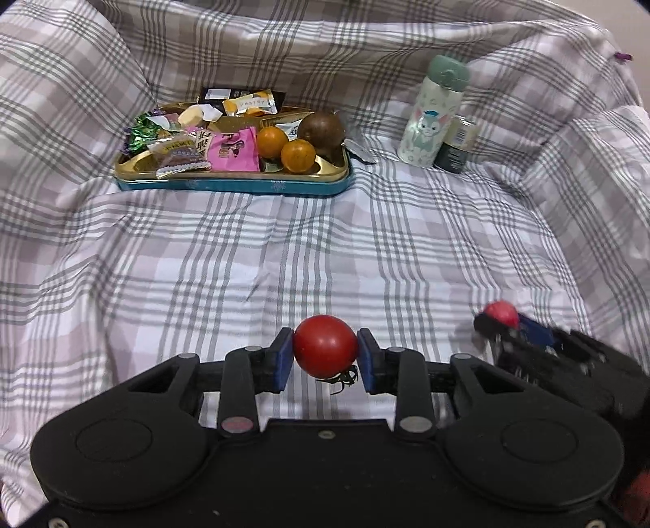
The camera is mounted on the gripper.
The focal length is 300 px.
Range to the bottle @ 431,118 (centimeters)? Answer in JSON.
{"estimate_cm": 39.2}

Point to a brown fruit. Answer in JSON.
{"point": [321, 128]}

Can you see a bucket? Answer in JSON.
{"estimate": false}

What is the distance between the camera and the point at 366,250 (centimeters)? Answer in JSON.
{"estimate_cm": 31.7}

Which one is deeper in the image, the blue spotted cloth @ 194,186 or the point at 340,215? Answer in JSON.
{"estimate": null}

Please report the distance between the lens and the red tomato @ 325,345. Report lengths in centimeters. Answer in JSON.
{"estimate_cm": 13.4}

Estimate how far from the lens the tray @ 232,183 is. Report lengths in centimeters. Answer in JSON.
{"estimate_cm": 32.1}

